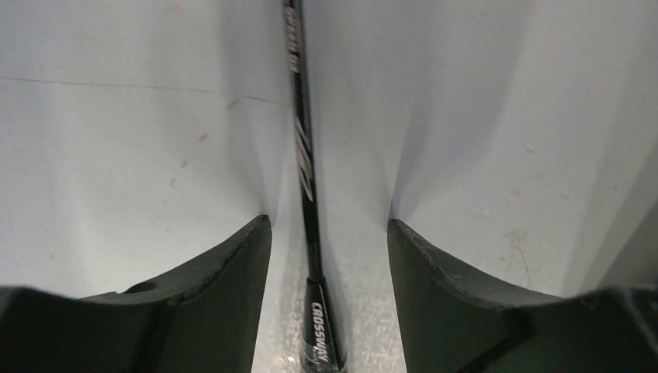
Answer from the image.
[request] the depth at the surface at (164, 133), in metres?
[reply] 0.136
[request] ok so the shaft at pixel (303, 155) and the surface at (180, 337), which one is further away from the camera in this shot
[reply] shaft at pixel (303, 155)
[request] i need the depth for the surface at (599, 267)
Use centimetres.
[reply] 15.9
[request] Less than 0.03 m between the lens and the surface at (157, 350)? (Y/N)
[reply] N
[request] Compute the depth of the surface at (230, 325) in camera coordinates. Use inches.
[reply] 3.8
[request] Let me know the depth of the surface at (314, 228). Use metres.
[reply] 0.153
